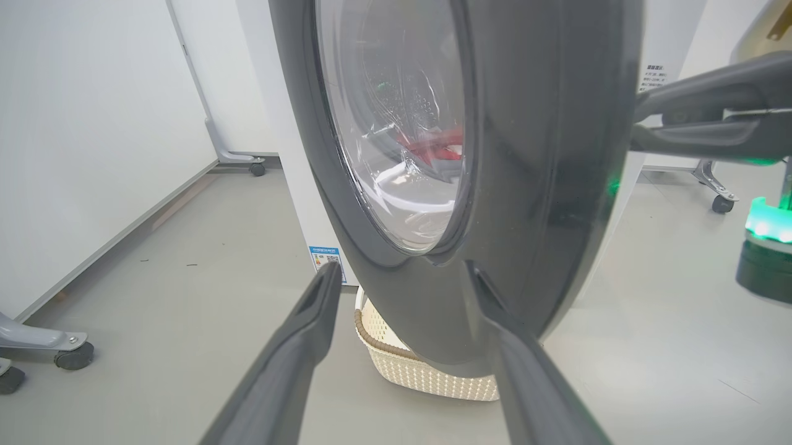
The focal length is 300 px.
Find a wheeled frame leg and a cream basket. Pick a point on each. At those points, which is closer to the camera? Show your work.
Wheeled frame leg: at (724, 201), depth ≈ 87.1 cm
Cream basket: at (405, 371), depth ≈ 43.4 cm
Comparison: 43.4 < 87.1
Closer: cream basket
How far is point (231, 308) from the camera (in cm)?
66.0
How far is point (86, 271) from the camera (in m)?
0.765
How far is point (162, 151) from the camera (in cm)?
88.4
